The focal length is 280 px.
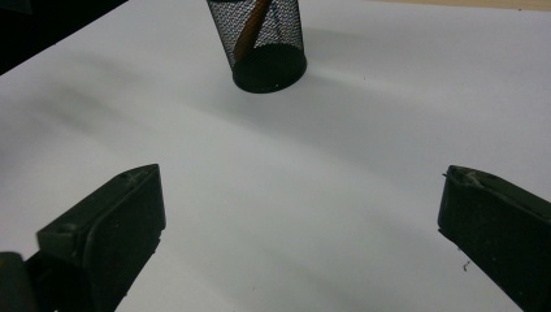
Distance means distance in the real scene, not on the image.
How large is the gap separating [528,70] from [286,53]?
208mm

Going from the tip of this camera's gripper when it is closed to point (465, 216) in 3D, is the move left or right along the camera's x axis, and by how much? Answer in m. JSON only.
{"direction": "right", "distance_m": 0.043}

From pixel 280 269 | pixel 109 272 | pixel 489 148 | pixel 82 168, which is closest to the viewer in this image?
pixel 109 272

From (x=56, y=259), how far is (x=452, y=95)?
0.28 metres

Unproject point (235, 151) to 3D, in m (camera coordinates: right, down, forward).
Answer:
(-0.034, -0.004, 0.249)

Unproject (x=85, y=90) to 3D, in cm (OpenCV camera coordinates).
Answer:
(-24.8, -8.5, 36.6)

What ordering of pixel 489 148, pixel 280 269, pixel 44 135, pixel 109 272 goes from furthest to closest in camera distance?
pixel 44 135, pixel 489 148, pixel 280 269, pixel 109 272

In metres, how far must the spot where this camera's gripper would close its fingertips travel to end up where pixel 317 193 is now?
0.10

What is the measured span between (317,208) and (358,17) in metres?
0.26

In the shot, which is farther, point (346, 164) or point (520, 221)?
point (346, 164)

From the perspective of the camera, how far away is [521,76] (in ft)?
0.78

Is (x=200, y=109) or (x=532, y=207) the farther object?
(x=200, y=109)

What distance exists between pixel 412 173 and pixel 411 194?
0.057 ft

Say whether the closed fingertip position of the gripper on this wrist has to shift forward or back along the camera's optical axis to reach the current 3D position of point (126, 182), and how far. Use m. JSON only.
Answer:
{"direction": "back", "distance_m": 0.040}

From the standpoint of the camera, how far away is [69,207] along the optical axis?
9.70 inches

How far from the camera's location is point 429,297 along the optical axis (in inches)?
6.08

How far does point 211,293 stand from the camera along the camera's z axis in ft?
0.59

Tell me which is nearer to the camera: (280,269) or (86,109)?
(280,269)

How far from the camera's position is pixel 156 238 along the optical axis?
0.08 m

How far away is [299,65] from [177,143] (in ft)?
0.47

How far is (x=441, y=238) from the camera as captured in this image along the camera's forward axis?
171mm

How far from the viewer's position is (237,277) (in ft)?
0.60

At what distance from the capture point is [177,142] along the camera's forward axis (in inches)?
10.67

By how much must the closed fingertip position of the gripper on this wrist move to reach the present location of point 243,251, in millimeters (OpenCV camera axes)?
(-30, 59, 79)

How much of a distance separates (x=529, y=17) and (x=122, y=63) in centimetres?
47.9

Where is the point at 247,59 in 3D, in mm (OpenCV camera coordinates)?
(-26, -90, 263)

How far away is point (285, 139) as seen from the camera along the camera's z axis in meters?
0.24
